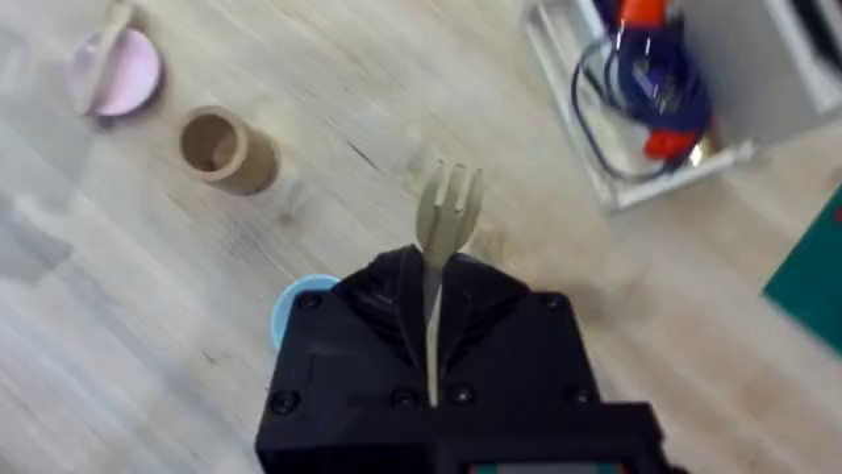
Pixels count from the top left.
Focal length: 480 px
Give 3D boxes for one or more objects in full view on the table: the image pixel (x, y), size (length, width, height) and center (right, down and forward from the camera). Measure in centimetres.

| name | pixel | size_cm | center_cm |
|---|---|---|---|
| wooden cup | [220, 150] | [6.4, 5.3, 5.8] | [-15.0, -6.5, 38.3] |

